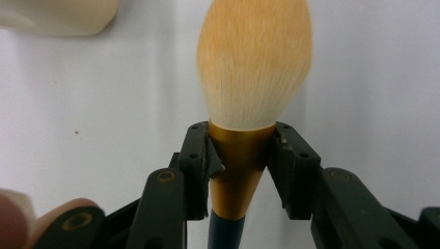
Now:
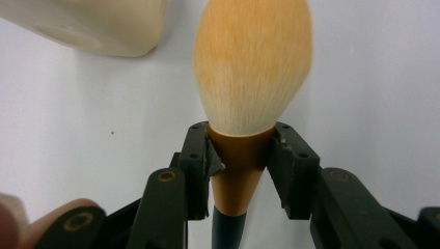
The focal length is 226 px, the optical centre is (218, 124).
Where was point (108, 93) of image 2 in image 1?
[63, 85]
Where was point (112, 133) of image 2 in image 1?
[76, 132]
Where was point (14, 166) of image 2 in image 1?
out of view
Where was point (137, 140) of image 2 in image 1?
[107, 139]
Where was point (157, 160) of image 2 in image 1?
[134, 160]
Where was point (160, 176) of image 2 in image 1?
on the gripper
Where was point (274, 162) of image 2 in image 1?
on the gripper
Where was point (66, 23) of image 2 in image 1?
out of view
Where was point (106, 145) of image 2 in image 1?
[71, 148]
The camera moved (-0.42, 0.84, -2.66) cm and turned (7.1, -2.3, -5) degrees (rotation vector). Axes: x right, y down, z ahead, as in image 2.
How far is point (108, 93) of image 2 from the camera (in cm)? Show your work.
Match in image 1: (63, 85)
Lens distortion: small
With the camera's turn undone = (63, 85) rotated by (-7.1, 2.3, 5) degrees = (81, 102)
Parallax in x = 81 - 108 = -27 px
Pixels from centre = 81 - 218 = -137 px
Depth = (focal length * move right - pixels from centre * move ahead) / parallax = (226 * (-0.42) - (-137) * (-2.66)) / (-27) = (-94.92 - 364.42) / (-27) = -459.34 / (-27) = 17.0 cm
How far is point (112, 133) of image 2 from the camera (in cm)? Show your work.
Match in image 1: (76, 132)
Lens distortion: small
With the camera's turn undone = (76, 132) rotated by (-7.1, 2.3, 5) degrees = (86, 148)
Parallax in x = 86 - 112 = -26 px
Pixels from centre = 86 - 218 = -132 px
Depth = (focal length * move right - pixels from centre * move ahead) / parallax = (226 * (-0.42) - (-132) * (-2.66)) / (-26) = (-94.92 - 351.12) / (-26) = -446.04 / (-26) = 17.2 cm
